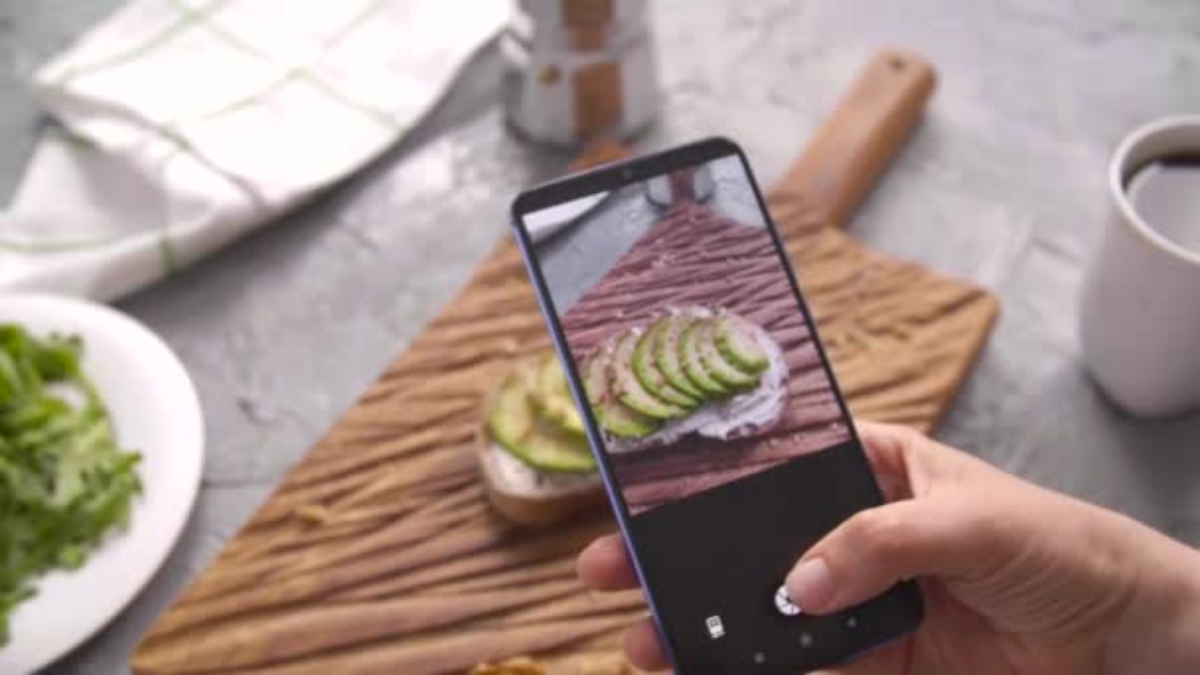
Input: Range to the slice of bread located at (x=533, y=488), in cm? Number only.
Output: 81.1
